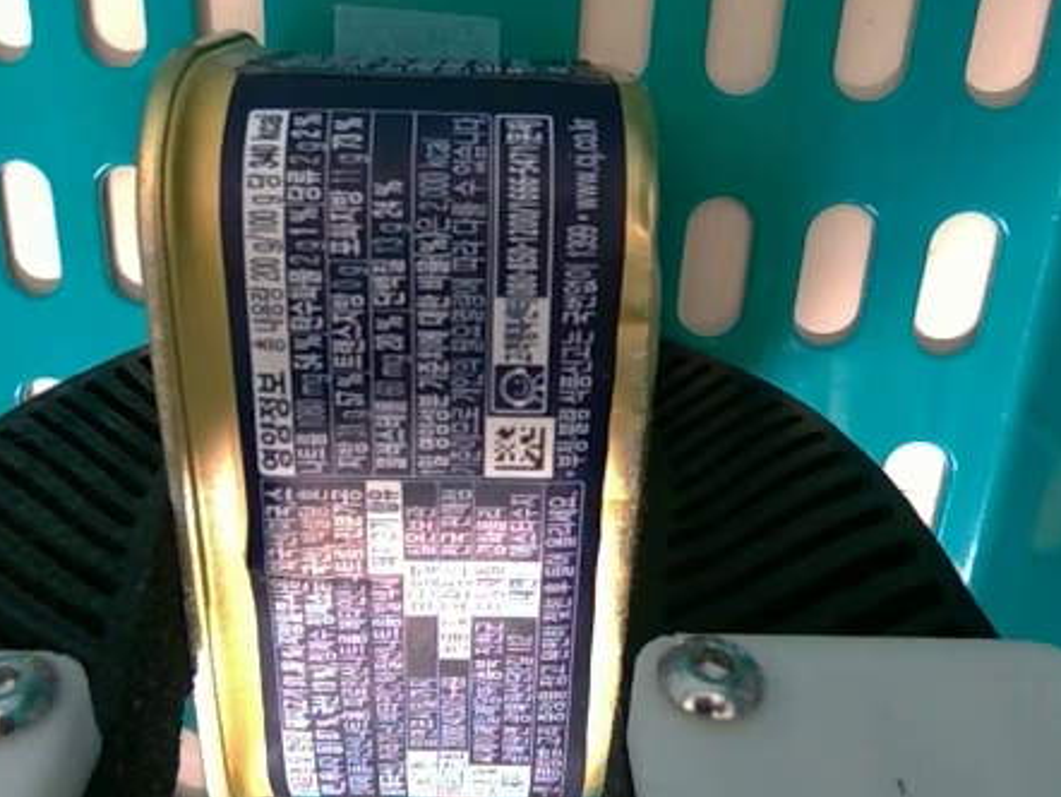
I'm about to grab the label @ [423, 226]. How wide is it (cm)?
Somewhere near 3.6 cm.
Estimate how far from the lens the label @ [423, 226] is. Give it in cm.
8.9 cm, roughly.
